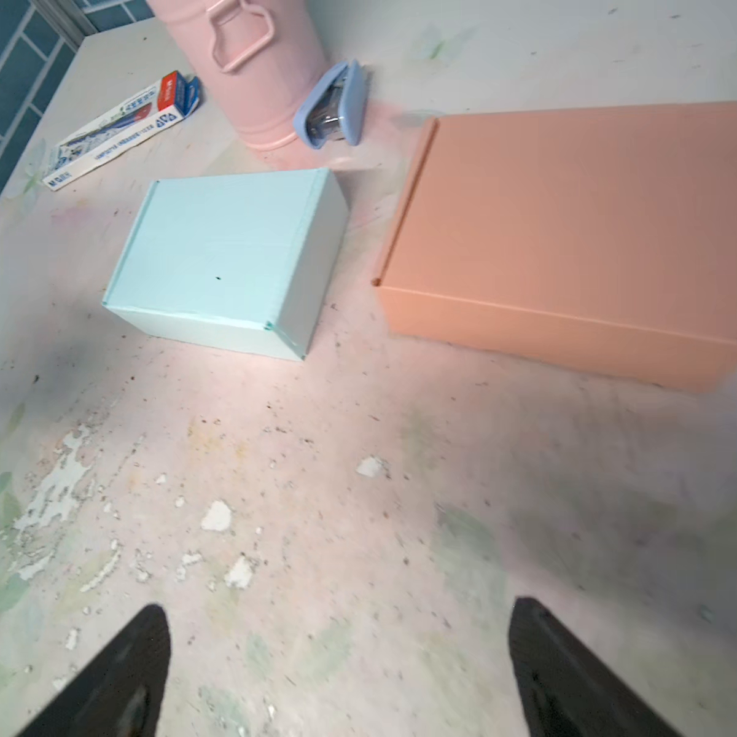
Prompt: In the end effector frame, what up/down move lines me up with the box at [591, 234], in centimeters? Return JSON. Count down as positive.
Response: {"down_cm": -6.2}

Prompt: In which direction and by how much should the end effector translate sideways to align with the box at [591, 234], in centimeters? Return JSON. Count right as positive.
Response: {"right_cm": 11.2}

Prompt: In which direction and by how much should the end effector translate sideways to align with the pink bucket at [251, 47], in centimeters? Return JSON. Use signs: + is right.
Response: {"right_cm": -5.0}

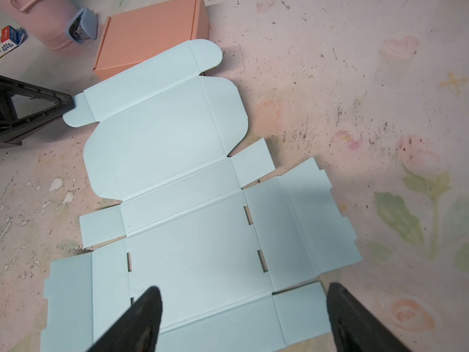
Prompt: In the end effector frame, what up/down move lines me up with the orange box at [142, 32], in centimeters? Return JSON. Use signs: + is down.
Response: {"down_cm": -12.7}

Prompt: In which direction and by how much should the end effector translate sideways to align with the paper box at [170, 115], in centimeters? Return JSON. Use signs: + is right.
Response: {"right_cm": -8.7}

Prompt: In which direction and by how much should the end effector translate sideways to align with the orange box at [142, 32], in centimeters? Return JSON. Count right as positive.
Response: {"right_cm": -13.5}

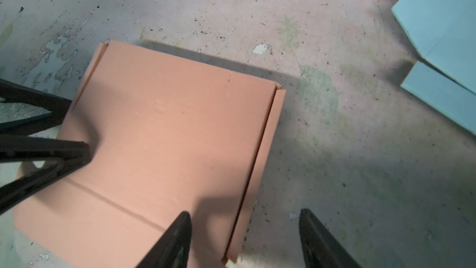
Prompt: In the end effector frame, what up/down move lines me up with the box at [175, 120], in centimeters? Return JSON. Count down as positive.
Response: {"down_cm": -3.3}

Prompt: In which direction and by how much should the end effector translate sideways to align with the box at [175, 120], in centimeters? Return JSON. Positive means right.
Response: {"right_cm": -4.4}

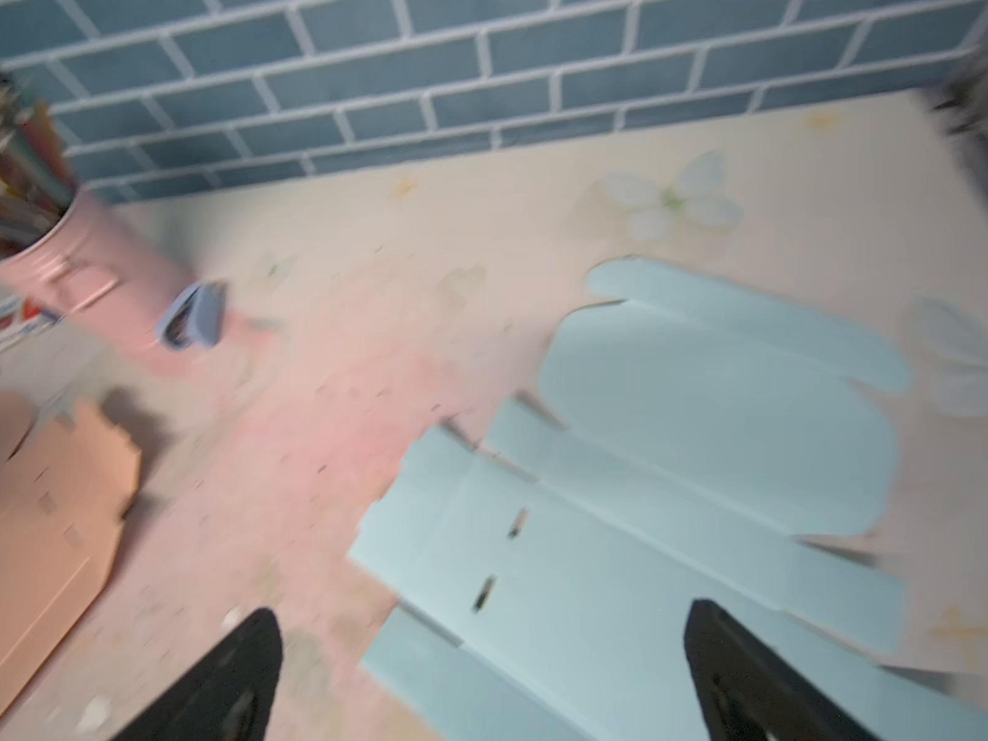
Prompt: In the end effector frame, what up/down move lines me up with the pink cup, in centimeters? Return JSON. Positive means down.
Response: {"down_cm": -1.7}

Prompt: In which direction and by how much should the end effector translate sideways to align with the pink cup, in centimeters? Return JSON. Use signs: + is right.
Response: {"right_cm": -29.7}

